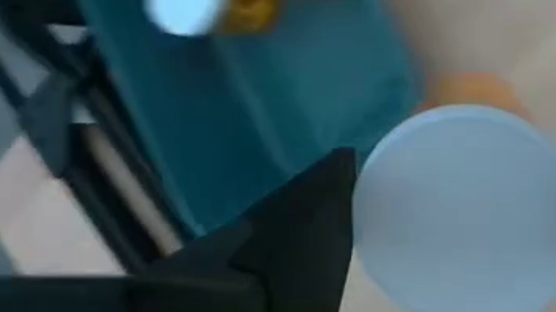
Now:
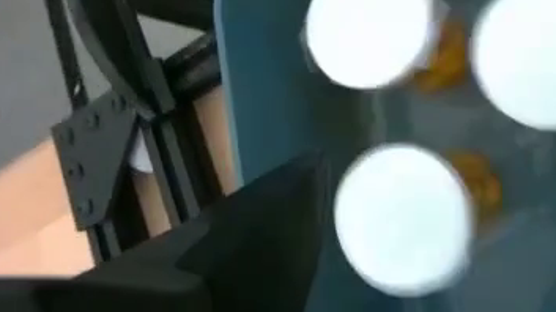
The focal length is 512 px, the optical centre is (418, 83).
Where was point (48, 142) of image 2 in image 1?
[18, 137]
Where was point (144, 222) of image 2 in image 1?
[99, 165]
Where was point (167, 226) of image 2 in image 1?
[115, 159]
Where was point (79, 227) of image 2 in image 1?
[53, 176]
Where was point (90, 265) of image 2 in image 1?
[73, 208]
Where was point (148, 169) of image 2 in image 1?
[89, 121]
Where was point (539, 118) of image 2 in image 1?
out of view
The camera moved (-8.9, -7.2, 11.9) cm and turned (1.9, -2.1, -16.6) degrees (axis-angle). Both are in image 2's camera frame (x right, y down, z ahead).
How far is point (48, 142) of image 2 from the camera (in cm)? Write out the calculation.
In image 1: (18, 137)
Lens distortion: too large to triangulate
Estimated depth ≈ 31.3 cm
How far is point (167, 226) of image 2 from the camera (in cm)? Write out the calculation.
In image 1: (115, 159)
Lens distortion: small
With the camera's turn undone = (115, 159) rotated by (-1.9, 2.1, 16.6) degrees = (128, 89)
Disparity in y = 89 - 226 = -137 px
Pixels from centre = 89 - 83 = 6 px
Depth = (focal length * move down - pixels from centre * move ahead) / disparity = (512 * (-7.2) - 6 * 11.9) / (-137) = (-3686.4 - 71.4) / (-137) = -3757.8 / (-137) = 27.4 cm
